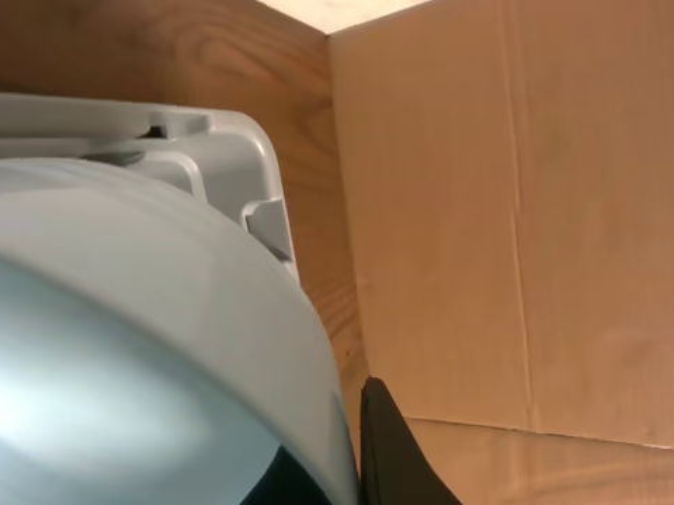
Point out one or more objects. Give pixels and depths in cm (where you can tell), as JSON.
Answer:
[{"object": "light-blue bowl", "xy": [91, 323]}, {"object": "rack", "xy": [211, 140], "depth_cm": 19.8}]

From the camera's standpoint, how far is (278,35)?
39.7 centimetres

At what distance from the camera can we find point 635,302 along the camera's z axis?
1.180 ft

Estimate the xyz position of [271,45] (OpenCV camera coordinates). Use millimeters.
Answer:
(-55, -176, 388)

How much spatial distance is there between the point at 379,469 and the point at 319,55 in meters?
0.453

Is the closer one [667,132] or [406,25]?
[667,132]

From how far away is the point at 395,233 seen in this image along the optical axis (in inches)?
18.06

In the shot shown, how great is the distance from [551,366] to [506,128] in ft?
0.709

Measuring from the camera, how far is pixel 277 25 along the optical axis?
1.297 feet

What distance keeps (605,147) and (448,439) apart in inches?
12.38

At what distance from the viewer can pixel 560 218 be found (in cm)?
37.8

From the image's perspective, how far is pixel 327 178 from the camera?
0.454m

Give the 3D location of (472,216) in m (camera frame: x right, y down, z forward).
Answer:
(0.126, -0.033, 0.417)

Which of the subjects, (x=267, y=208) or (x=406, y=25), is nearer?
(x=267, y=208)

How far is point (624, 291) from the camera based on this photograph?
363 mm

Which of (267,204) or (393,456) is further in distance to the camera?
(267,204)

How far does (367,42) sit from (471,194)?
0.600 feet

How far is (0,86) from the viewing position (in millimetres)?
208
